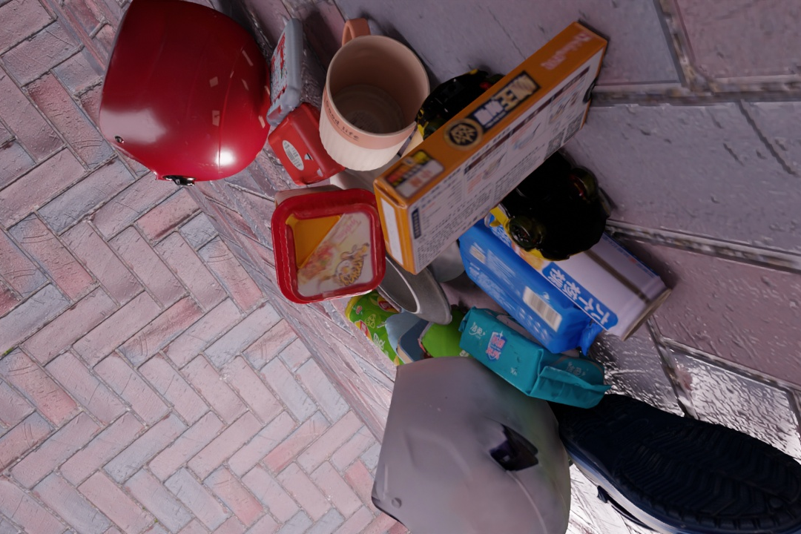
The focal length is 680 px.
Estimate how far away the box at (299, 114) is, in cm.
72.0
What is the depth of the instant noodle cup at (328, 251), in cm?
73.5
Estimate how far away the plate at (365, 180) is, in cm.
78.6
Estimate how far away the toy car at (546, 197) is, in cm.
47.1
